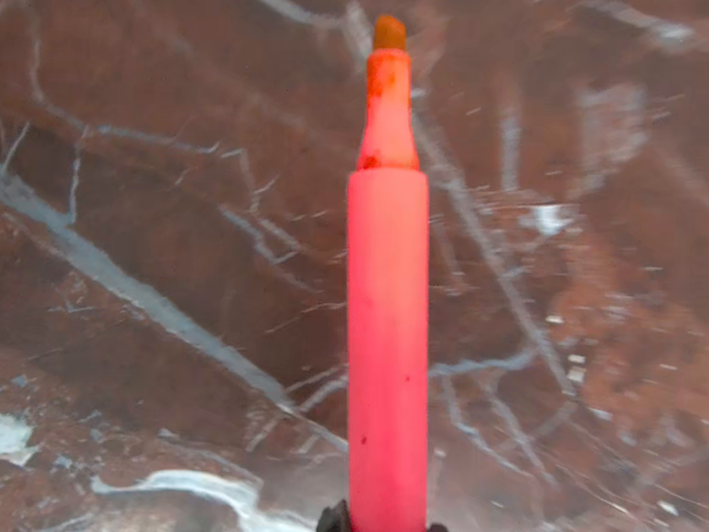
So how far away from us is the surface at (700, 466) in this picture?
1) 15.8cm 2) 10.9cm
1
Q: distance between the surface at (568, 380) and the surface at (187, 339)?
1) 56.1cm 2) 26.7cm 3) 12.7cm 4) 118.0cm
3
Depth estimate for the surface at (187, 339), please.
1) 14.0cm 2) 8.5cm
1
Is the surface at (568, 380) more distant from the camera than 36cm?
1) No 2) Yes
1
